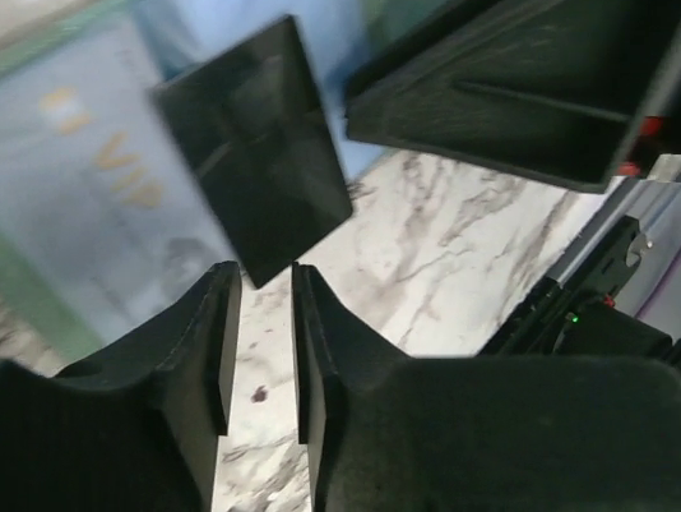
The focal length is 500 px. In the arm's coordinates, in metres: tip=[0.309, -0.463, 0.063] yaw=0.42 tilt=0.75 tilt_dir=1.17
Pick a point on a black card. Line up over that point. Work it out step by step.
Black card: at (251, 161)
Going straight down, the gripper lands at: (205, 229)
Gap right in the picture: about 0.015 m
Gap up in the picture: about 0.024 m
Picture right, in the arm's axes = (cos(yaw), sin(yaw)) = (cos(0.42), sin(0.42)) = (0.913, 0.408)
Picture up, in the arm's axes = (-sin(yaw), cos(yaw)) = (-0.408, 0.913)
Move = gap right * picture right + gap up * picture up = 0.015 * (0.913, 0.408) + 0.024 * (-0.408, 0.913) = (0.004, 0.028) m
Target = tip + move = (0.309, -0.463) + (0.004, 0.028) = (0.313, -0.435) m
Length of the move = sqrt(0.004^2 + 0.028^2) = 0.028 m
Already lined up (within 0.02 m)? 0.028 >= 0.02, so no
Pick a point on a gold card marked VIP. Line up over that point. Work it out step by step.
Gold card marked VIP: at (92, 155)
Going straight down, the gripper lands at: (205, 229)
Gap right in the picture: about -0.035 m
Gap up in the picture: about 0.033 m
Picture right, in the arm's axes = (cos(yaw), sin(yaw)) = (cos(0.42), sin(0.42)) = (0.913, 0.408)
Picture up, in the arm's axes = (-sin(yaw), cos(yaw)) = (-0.408, 0.913)
Move = gap right * picture right + gap up * picture up = -0.035 * (0.913, 0.408) + 0.033 * (-0.408, 0.913) = (-0.045, 0.016) m
Target = tip + move = (0.309, -0.463) + (-0.045, 0.016) = (0.264, -0.447) m
Length of the move = sqrt((-0.045)^2 + 0.016^2) = 0.048 m
Already lined up (within 0.02 m)? 0.048 >= 0.02, so no
